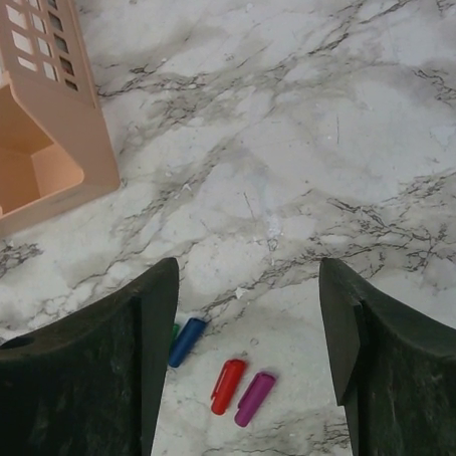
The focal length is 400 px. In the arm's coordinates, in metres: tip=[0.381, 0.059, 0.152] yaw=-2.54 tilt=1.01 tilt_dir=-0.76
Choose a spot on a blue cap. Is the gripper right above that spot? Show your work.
Blue cap: pixel (186, 342)
Where the gripper would land: (314, 260)
Offset right in the picture ~ -0.095 m
Offset up in the picture ~ -0.059 m
Picture right, in the arm's axes = (cos(yaw), sin(yaw)) = (cos(-2.54), sin(-2.54)) = (-0.824, -0.566)
Picture up, in the arm's axes = (-sin(yaw), cos(yaw)) = (0.566, -0.824)
Move = offset right * picture right + offset up * picture up = -0.095 * (-0.824, -0.566) + (-0.059) * (0.566, -0.824) = (0.045, 0.102) m
Goal = tip + move = (0.381, 0.059) + (0.045, 0.102) = (0.426, 0.161) m
Distance to move = sqrt(0.045**2 + 0.102**2) = 0.111 m
Lined up (within 0.02 m)? 0.111 >= 0.02, so no
